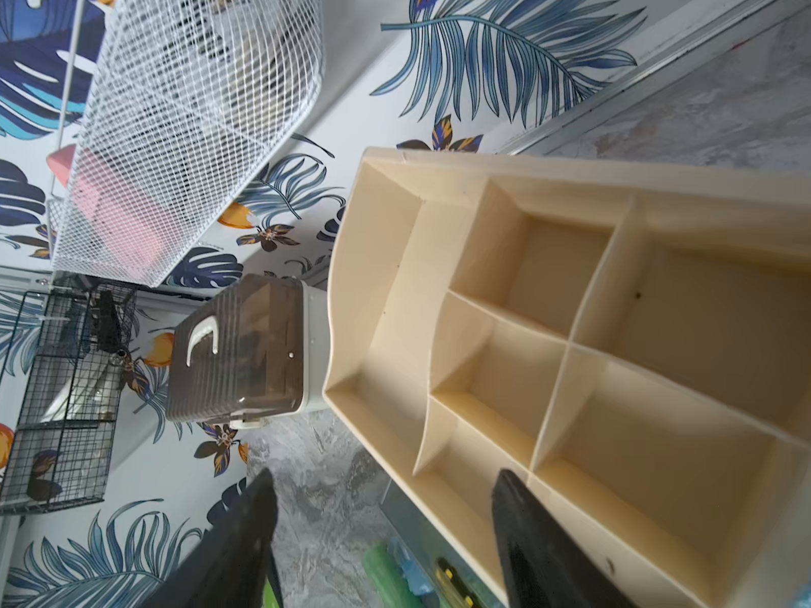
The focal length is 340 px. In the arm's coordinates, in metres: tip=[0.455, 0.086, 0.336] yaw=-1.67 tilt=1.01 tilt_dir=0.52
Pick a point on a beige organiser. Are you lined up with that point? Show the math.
Beige organiser: at (576, 345)
Where the gripper would land if it went straight down: (525, 460)
Error right in the image ≈ 0.042 m
Error up in the image ≈ 0.039 m
Image right, in the arm's axes = (cos(yaw), sin(yaw)) = (cos(-1.67), sin(-1.67)) = (-0.099, -0.995)
Image up, in the arm's axes = (-sin(yaw), cos(yaw)) = (0.995, -0.099)
Move = error right × image right + error up × image up = 0.042 × (-0.099, -0.995) + 0.039 × (0.995, -0.099) = (0.035, -0.046) m
New position = tip + move = (0.455, 0.086) + (0.035, -0.046) = (0.490, 0.040) m
Distance to move = √(0.035² + (-0.046)²) = 0.058 m
Lined up (within 0.02 m)? 0.058 ≥ 0.02, so no
